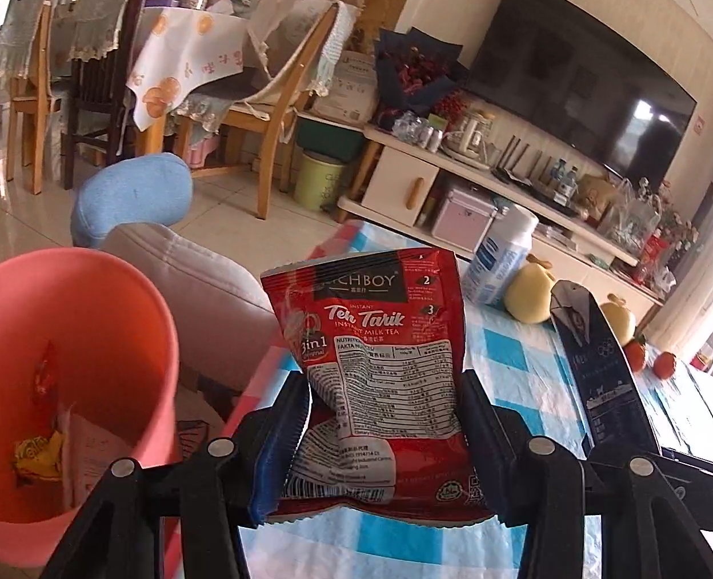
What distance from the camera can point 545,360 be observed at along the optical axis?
0.388m

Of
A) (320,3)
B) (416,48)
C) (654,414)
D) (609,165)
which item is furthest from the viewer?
(609,165)

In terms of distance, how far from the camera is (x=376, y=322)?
0.396ft

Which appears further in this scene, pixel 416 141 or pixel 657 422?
pixel 416 141

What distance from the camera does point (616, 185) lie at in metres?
1.390

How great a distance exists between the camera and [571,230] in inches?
56.18

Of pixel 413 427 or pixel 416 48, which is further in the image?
pixel 416 48

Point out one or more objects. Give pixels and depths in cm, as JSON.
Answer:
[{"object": "checked blue-and-white tablecloth", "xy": [504, 353], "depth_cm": 37.5}]

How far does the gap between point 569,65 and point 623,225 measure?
82.9 centimetres

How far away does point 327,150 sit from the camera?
1.478 meters

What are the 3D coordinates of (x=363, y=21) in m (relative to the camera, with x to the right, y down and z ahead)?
(0.000, -1.275, 1.319)

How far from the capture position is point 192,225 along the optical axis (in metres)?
1.231

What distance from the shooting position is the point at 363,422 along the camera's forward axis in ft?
0.301

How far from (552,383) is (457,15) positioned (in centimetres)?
165.6

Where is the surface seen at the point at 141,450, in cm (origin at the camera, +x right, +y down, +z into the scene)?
(-10.1, 7.3, 12.8)

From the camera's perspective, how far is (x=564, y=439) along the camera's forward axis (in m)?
0.283

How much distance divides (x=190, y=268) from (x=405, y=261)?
0.823ft

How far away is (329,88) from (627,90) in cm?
148.0
